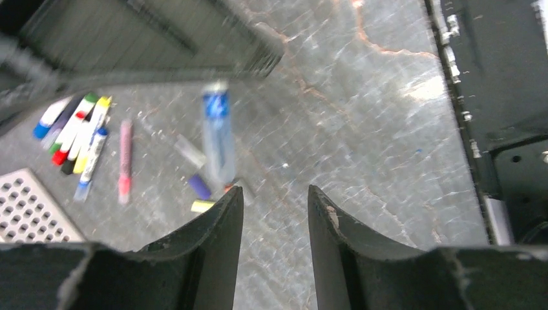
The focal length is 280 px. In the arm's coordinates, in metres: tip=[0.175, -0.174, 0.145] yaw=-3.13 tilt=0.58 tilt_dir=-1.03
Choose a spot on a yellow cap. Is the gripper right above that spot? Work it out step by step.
Yellow cap: pixel (198, 205)
Spot straight below the gripper: (320, 124)
Error right in the picture ≈ -0.141 m
Error up in the picture ≈ -0.110 m
Picture right, in the arm's axes = (cos(yaw), sin(yaw)) = (cos(-3.13), sin(-3.13)) = (-1.000, -0.012)
Picture up, in the arm's axes = (-sin(yaw), cos(yaw)) = (0.012, -1.000)
Move = error right * picture right + error up * picture up = -0.141 * (-1.000, -0.012) + (-0.110) * (0.012, -1.000) = (0.140, 0.112) m
Target = tip + move = (0.175, -0.174) + (0.140, 0.112) = (0.315, -0.062) m
Distance to move = sqrt(0.140^2 + 0.112^2) = 0.179 m
Lined up (within 0.02 m)? 0.179 >= 0.02, so no
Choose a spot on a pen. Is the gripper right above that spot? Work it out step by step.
Pen: pixel (84, 184)
Spot straight below the gripper: (320, 124)
Error right in the picture ≈ -0.317 m
Error up in the picture ≈ -0.105 m
Picture right, in the arm's axes = (cos(yaw), sin(yaw)) = (cos(-3.13), sin(-3.13)) = (-1.000, -0.012)
Picture up, in the arm's axes = (-sin(yaw), cos(yaw)) = (0.012, -1.000)
Move = error right * picture right + error up * picture up = -0.317 * (-1.000, -0.012) + (-0.105) * (0.012, -1.000) = (0.316, 0.109) m
Target = tip + move = (0.175, -0.174) + (0.316, 0.109) = (0.491, -0.065) m
Distance to move = sqrt(0.316^2 + 0.109^2) = 0.334 m
Lined up (within 0.02 m)? 0.334 >= 0.02, so no
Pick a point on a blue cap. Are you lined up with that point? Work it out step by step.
Blue cap: pixel (41, 130)
Spot straight below the gripper: (320, 124)
Error right in the picture ≈ -0.360 m
Error up in the picture ≈ -0.030 m
Picture right, in the arm's axes = (cos(yaw), sin(yaw)) = (cos(-3.13), sin(-3.13)) = (-1.000, -0.012)
Picture up, in the arm's axes = (-sin(yaw), cos(yaw)) = (0.012, -1.000)
Move = error right * picture right + error up * picture up = -0.360 * (-1.000, -0.012) + (-0.030) * (0.012, -1.000) = (0.360, 0.034) m
Target = tip + move = (0.175, -0.174) + (0.360, 0.034) = (0.535, -0.140) m
Distance to move = sqrt(0.360^2 + 0.034^2) = 0.362 m
Lined up (within 0.02 m)? 0.362 >= 0.02, so no
